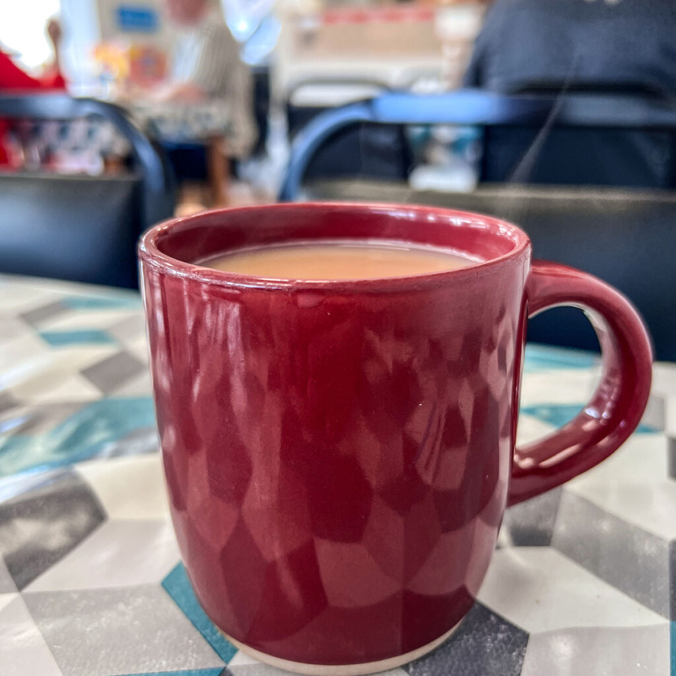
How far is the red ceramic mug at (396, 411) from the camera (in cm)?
19.1
